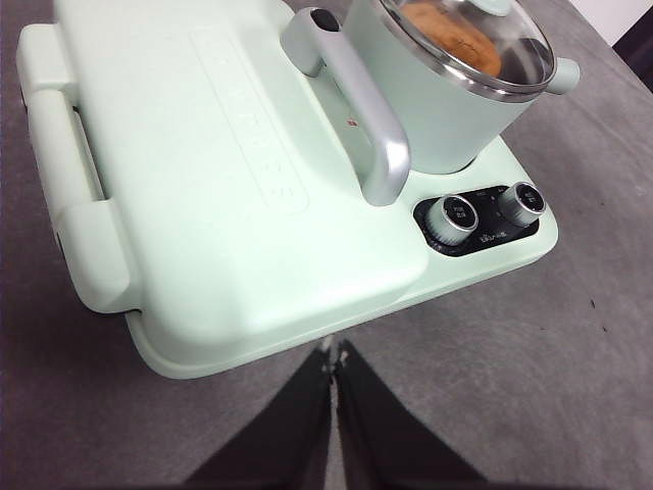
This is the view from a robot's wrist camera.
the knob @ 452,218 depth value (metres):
0.323
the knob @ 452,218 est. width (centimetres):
3.7
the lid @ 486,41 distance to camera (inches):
13.5
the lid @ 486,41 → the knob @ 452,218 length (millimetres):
137
